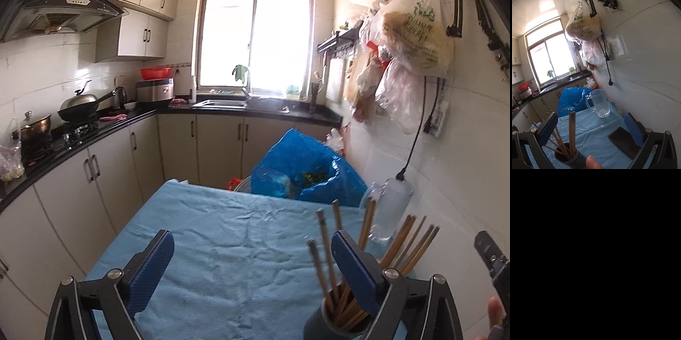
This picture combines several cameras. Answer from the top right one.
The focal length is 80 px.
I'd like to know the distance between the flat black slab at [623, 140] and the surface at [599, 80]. 87.4 cm
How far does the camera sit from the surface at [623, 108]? 61.1 cm
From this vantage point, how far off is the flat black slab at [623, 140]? 24.7 cm
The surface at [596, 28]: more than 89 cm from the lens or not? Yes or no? no
